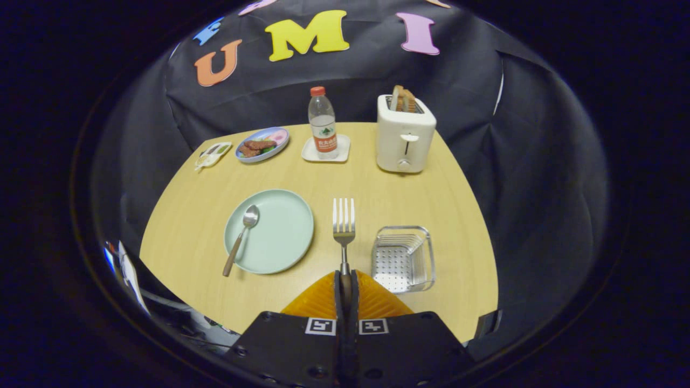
| farther from viewpoint the white two-slot toaster at (404, 137) vs the spot at (399, 284) | the white two-slot toaster at (404, 137) |
| farther from viewpoint the red cap at (318, 91) vs the small white dish at (213, 154) | the small white dish |
| farther from viewpoint the spot at (340, 71) vs the spot at (469, 221) | the spot at (340, 71) |
| farther from viewpoint the small white square coaster at (312, 153) vs the round pale green plate at (280, 240) | the small white square coaster |
